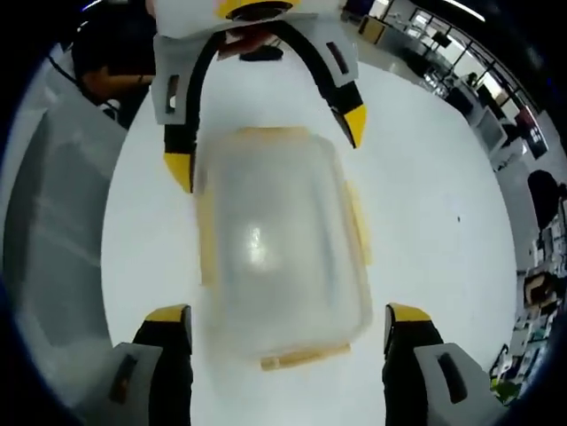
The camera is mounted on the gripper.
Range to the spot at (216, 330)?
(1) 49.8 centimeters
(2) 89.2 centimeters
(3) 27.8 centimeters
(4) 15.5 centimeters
(4) 15.5 centimeters
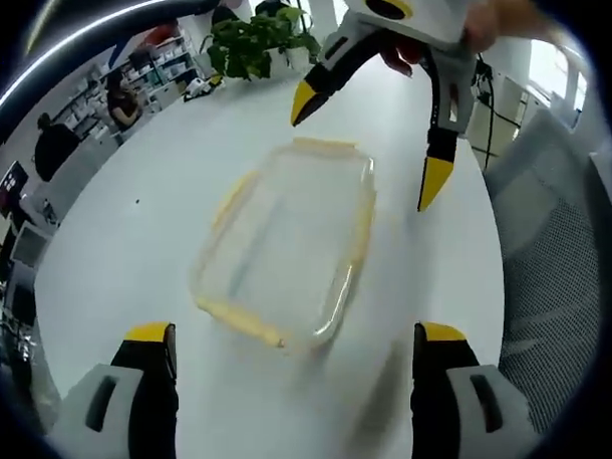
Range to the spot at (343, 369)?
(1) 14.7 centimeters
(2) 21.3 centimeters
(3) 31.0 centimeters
(1) 14.7 centimeters
